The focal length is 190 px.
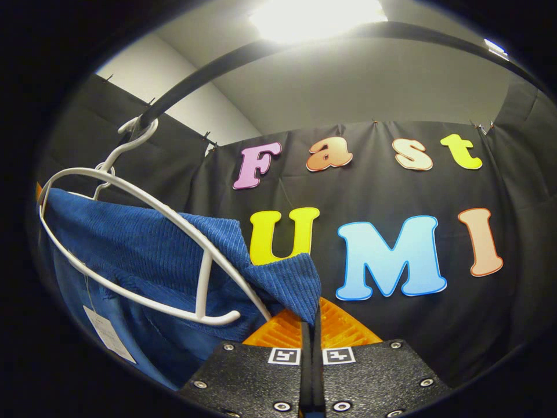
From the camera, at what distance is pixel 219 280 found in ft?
0.46

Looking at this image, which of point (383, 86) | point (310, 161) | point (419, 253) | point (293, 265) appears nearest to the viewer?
point (293, 265)

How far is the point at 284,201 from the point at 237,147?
1.961ft

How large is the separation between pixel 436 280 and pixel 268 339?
0.56 metres

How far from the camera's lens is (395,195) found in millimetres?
566

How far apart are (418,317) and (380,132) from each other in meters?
0.88

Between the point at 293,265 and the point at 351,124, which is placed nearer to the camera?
the point at 293,265

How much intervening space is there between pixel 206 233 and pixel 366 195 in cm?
62.2

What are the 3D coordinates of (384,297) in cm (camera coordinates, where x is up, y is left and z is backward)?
(-29.3, -29.3, -41.5)

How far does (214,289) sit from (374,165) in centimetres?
73.8

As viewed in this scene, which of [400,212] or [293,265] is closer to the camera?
[293,265]

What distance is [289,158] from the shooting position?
0.90m

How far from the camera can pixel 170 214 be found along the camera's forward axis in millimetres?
127

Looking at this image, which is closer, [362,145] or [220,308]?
[220,308]

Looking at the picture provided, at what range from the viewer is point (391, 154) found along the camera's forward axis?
0.65 m

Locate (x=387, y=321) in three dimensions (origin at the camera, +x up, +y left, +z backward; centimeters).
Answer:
(-37.3, -29.3, -37.1)

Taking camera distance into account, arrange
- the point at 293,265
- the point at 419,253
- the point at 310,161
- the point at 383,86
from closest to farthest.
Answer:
the point at 293,265, the point at 419,253, the point at 310,161, the point at 383,86

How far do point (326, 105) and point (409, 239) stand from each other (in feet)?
6.92

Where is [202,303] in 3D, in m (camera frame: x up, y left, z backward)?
(-0.084, 0.066, -0.123)

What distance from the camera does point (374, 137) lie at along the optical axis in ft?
2.37

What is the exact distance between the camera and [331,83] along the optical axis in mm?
1541

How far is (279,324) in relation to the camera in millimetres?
95

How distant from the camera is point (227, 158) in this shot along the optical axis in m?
1.11
